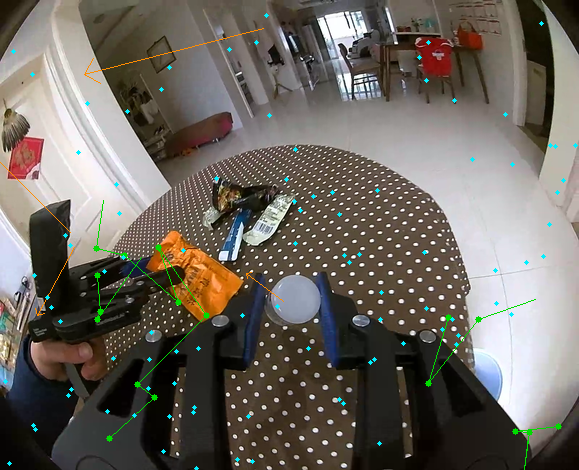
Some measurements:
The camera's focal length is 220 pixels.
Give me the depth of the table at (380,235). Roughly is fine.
About 0.22 m.
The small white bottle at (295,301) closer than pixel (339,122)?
Yes.
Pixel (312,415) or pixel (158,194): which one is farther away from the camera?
Pixel (158,194).
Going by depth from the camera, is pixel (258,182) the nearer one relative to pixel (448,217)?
Yes.
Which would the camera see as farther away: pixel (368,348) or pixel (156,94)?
Pixel (156,94).
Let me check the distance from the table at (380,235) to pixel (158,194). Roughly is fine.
About 2.14 m.
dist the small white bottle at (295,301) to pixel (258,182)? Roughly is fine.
About 0.27 m.
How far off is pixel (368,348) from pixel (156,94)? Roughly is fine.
About 4.67 m.
